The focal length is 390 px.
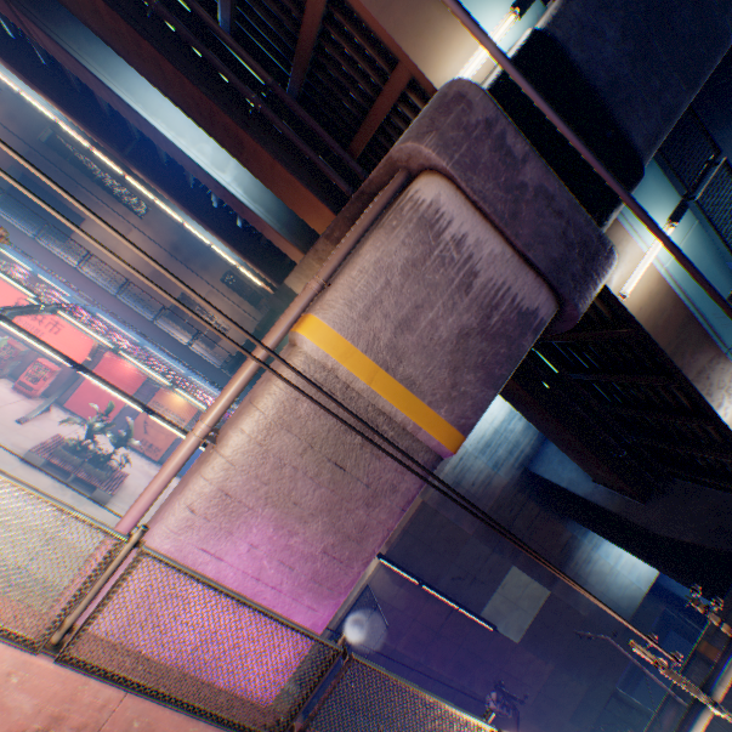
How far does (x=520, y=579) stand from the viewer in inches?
751

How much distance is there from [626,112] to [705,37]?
2.29 meters

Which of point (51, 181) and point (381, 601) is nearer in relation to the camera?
point (51, 181)

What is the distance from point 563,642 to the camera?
2033cm

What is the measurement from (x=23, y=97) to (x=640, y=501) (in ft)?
189

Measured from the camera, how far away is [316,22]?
6.69 meters

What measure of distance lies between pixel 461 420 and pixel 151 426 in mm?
23755

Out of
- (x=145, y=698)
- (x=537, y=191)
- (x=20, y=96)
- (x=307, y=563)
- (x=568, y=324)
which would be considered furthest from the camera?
(x=20, y=96)

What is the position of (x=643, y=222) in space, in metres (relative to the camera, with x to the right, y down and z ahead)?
(1.30, -0.67, 1.83)

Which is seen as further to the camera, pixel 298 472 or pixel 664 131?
pixel 664 131

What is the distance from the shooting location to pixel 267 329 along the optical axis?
34770 millimetres

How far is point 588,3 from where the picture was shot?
246 inches

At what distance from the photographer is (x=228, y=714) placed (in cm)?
388

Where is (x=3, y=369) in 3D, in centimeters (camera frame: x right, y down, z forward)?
(-1985, 21, 2111)

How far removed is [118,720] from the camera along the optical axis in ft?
11.8

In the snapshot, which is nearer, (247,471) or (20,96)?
(247,471)

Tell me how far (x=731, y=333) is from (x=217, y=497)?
36.8 ft

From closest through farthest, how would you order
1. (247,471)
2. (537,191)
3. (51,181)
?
(51,181) < (247,471) < (537,191)

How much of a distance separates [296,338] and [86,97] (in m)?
25.7

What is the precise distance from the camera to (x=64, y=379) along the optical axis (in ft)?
75.1

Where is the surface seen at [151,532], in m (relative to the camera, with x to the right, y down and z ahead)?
(-2.92, 2.26, 5.25)

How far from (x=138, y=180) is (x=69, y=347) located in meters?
12.8

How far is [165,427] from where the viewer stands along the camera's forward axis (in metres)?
24.6
